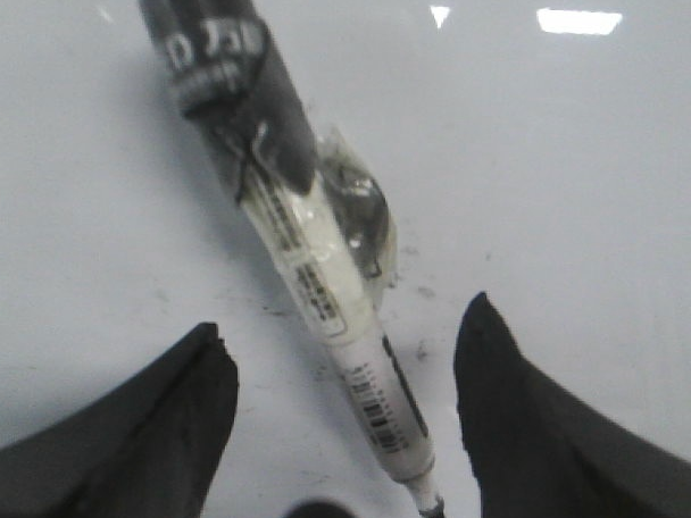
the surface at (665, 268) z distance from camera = 14.1 cm
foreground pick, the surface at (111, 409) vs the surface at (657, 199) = The surface at (111, 409)
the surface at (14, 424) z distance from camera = 15.8 cm
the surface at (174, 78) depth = 9.8 cm
